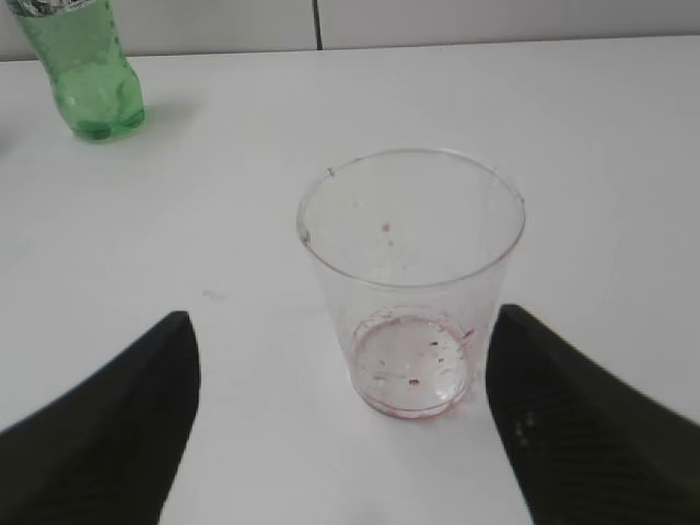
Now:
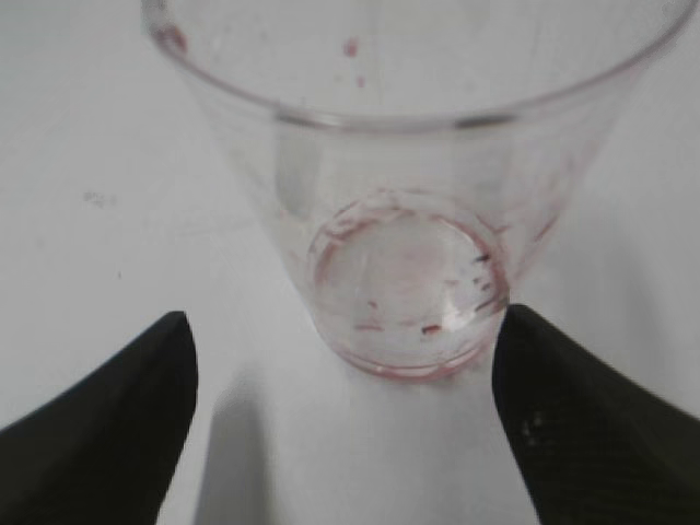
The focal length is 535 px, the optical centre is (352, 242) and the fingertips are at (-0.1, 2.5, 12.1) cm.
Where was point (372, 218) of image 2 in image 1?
[391, 318]
